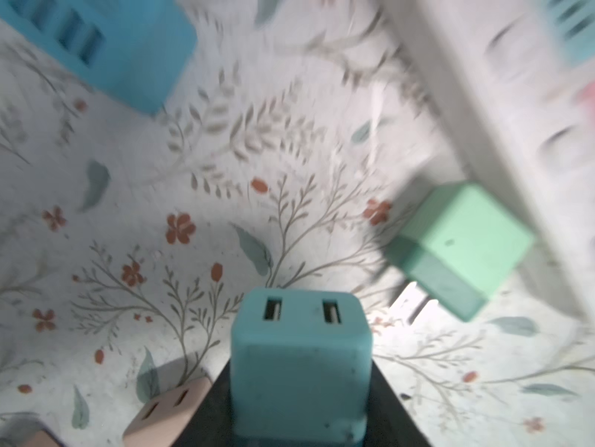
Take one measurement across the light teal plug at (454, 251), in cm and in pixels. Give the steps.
Actual size ≈ 4.5 cm
Edge pixels: (424, 289), (496, 201)
Size in the image = √((496 - 424)² + (289 - 201)²) = 114 px
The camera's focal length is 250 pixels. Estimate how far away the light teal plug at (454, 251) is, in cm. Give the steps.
Distance = focal length · actual size / size in the image = 250 · 4.5 / 114 = 9.9 cm
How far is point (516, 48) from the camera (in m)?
0.093
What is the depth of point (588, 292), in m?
0.102
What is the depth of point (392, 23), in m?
0.121
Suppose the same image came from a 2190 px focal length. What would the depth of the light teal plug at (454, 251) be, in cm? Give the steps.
Distance = focal length · actual size / size in the image = 2190 · 4.5 / 114 = 86.4 cm
